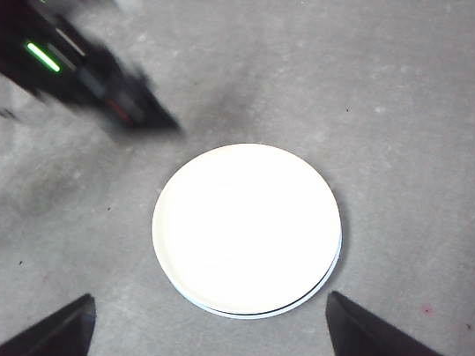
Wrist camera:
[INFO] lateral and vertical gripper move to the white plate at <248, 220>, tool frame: Right 4 centimetres, down 11 centimetres
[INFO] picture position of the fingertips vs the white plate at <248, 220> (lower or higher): Lower
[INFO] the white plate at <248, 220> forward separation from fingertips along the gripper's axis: 32 centimetres
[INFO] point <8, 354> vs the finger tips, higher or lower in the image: Lower
